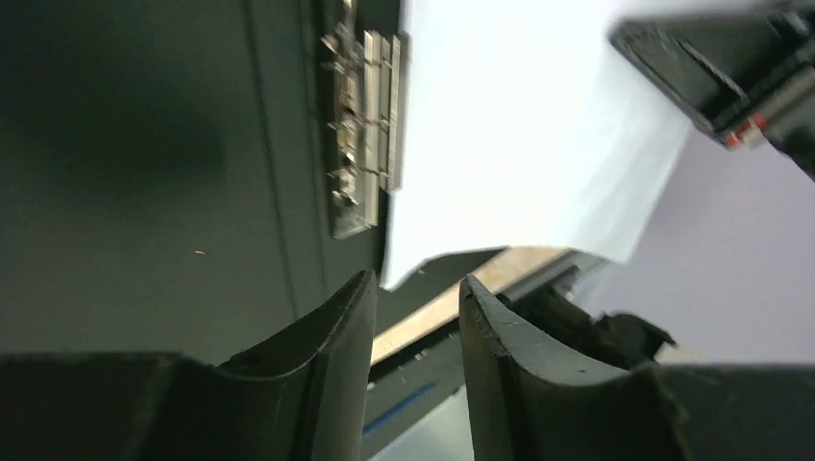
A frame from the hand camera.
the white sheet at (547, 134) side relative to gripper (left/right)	right
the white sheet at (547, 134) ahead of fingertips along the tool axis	15.3 cm
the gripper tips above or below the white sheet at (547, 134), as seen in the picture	below
